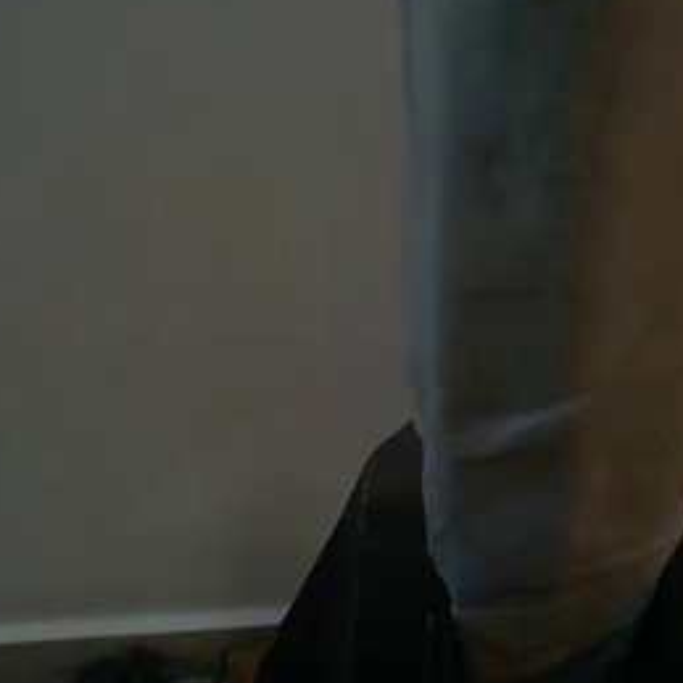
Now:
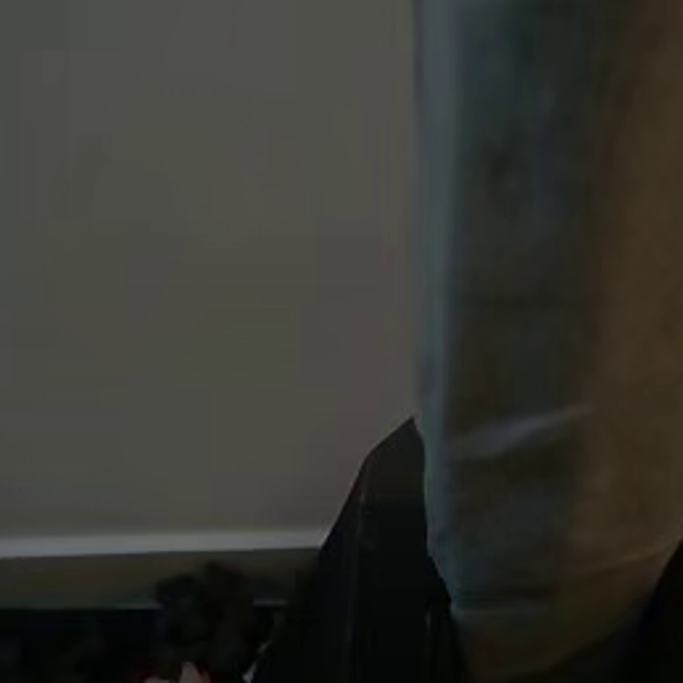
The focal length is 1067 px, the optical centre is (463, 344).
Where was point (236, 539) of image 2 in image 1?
[158, 622]
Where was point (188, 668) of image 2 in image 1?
out of view
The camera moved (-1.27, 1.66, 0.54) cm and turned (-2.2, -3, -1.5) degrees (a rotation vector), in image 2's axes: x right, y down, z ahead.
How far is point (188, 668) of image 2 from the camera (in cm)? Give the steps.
Same point in image 1: out of view, so can't triangulate
Depth by eye ≈ 53.1 cm
